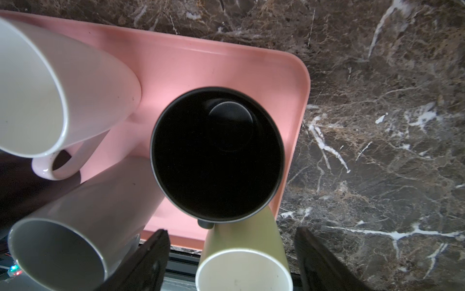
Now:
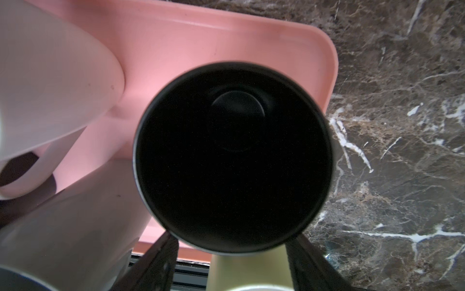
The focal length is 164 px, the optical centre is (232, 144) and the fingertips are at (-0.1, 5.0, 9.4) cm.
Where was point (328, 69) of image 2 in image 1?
[303, 85]
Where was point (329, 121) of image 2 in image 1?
[308, 127]
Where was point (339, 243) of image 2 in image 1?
[324, 238]
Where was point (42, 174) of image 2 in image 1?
[77, 165]
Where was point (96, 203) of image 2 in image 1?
[116, 188]
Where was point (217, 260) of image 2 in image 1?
[210, 233]
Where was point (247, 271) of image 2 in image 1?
[236, 240]
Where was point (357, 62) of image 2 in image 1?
[329, 79]
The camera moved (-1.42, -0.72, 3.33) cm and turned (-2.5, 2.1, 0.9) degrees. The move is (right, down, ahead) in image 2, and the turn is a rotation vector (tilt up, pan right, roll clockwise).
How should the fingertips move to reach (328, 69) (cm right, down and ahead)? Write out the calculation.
Same point in image 1: (303, 85)
Lens distortion: small
With the camera's turn undone = (303, 85) rotated by (2.5, -2.1, -0.9) degrees = (296, 77)
Parallax in x = 296 - 328 = -32 px
Pixels from centre = 296 - 232 = 64 px
Depth = (focal length × move right - pixels from centre × move ahead) / parallax = (164 × (-1.42) - 64 × 3.33) / (-32) = (-232.88 - 213.12) / (-32) = -446 / (-32) = 13.9 cm
Right of the camera ≈ 8.2 cm
Down from the camera ≈ -6.0 cm
Offset = (right, down, depth) - fingertips = (8.2, -6.0, 13.9) - (-0.1, 5.0, 9.4) = (8.3, -11.0, 4.5) cm
Between the fingers? no
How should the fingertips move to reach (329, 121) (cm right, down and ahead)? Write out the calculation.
Same point in image 1: (308, 127)
Lens distortion: small
With the camera's turn undone = (308, 127) rotated by (2.5, -2.1, -0.9) degrees = (301, 119)
Parallax in x = 301 - 329 = -28 px
Pixels from centre = 301 - 232 = 69 px
Depth = (focal length × move right - pixels from centre × move ahead) / parallax = (164 × (-1.42) - 69 × 3.33) / (-28) = (-232.88 - 229.77) / (-28) = -462.65 / (-28) = 16.5 cm
Right of the camera = (x - centre x) × depth / focal length = (329 - 232) × 16.5 / 164 = 9.8 cm
Down from the camera = (y - centre y) × depth / focal length = (121 - 144) × 16.5 / 164 = -2.3 cm
Offset = (right, down, depth) - fingertips = (9.8, -2.3, 16.5) - (-0.1, 5.0, 9.4) = (9.9, -7.3, 7.1) cm
Between the fingers? no
